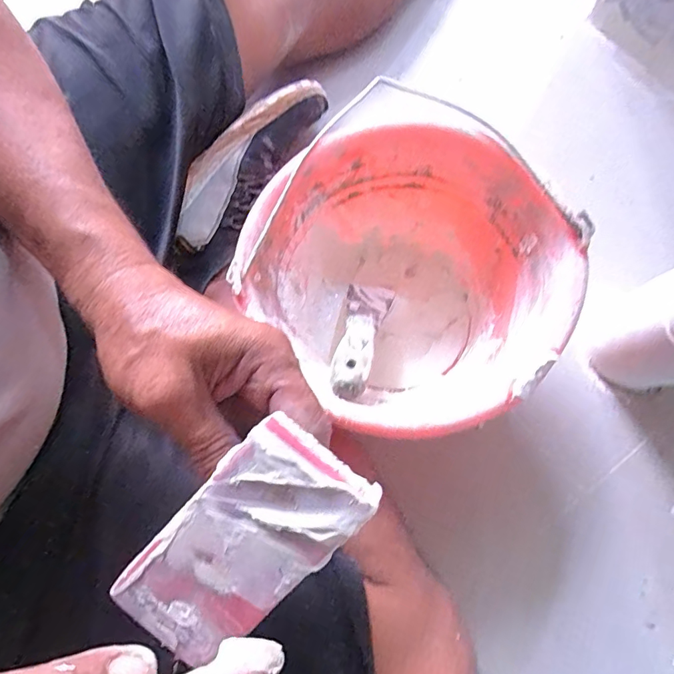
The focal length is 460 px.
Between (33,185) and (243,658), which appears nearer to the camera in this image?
(243,658)

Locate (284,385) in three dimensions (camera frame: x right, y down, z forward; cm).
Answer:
(-2.5, 2.3, 21.6)

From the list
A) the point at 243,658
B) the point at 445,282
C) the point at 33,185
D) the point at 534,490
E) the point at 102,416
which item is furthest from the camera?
the point at 445,282

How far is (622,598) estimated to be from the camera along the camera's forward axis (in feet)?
1.39

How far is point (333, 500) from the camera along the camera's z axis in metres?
0.19

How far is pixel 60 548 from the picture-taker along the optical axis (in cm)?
32.1

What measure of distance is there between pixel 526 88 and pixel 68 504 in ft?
2.94

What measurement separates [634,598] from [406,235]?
405mm

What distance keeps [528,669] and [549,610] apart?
5.3cm

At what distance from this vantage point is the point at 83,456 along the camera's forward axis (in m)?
0.34

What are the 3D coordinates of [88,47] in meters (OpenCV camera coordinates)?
(-0.209, -0.244, 0.388)

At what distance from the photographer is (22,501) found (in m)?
0.32

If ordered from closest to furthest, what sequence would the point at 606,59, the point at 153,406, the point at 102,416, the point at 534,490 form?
the point at 153,406 < the point at 102,416 < the point at 534,490 < the point at 606,59

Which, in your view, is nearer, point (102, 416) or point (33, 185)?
point (33, 185)

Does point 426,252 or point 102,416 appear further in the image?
point 426,252

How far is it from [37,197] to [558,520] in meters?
0.48

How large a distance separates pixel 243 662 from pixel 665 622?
1.413 feet

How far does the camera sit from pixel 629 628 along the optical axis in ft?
1.37

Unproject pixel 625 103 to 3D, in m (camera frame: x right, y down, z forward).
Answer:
(0.387, -0.314, 0.618)

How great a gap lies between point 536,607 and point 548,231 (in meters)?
0.34

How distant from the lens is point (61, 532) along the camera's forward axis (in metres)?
0.32

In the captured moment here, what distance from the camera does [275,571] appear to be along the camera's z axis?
0.20m

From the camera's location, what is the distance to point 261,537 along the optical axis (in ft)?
0.64
